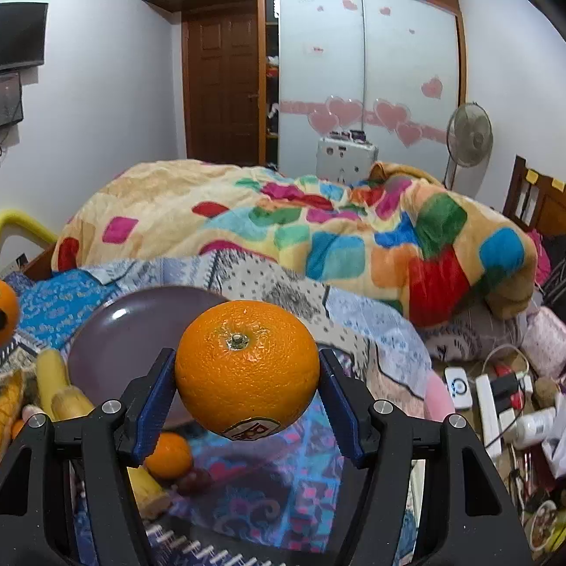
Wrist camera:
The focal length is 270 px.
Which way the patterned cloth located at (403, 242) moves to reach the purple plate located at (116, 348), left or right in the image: left.
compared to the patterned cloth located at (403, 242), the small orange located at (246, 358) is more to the left in this shot.
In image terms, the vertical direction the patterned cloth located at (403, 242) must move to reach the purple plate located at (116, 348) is down.
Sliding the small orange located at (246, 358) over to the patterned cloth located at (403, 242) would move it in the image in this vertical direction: up.
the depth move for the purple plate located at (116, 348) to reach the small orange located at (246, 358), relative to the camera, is closer
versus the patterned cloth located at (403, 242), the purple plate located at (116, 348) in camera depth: closer
